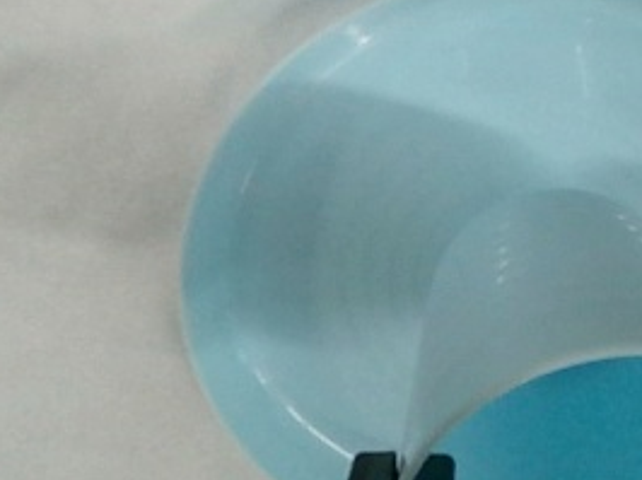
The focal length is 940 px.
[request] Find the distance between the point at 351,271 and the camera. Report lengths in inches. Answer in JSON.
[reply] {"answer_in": 10.4}
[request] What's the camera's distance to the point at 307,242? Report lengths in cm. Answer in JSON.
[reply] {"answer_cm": 26.2}
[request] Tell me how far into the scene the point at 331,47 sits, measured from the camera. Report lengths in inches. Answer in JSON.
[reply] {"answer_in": 9.4}
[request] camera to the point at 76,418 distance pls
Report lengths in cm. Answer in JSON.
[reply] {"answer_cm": 30.3}
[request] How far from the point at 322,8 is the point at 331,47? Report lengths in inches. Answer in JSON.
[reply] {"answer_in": 0.4}
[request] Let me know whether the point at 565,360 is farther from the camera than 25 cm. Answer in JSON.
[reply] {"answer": false}
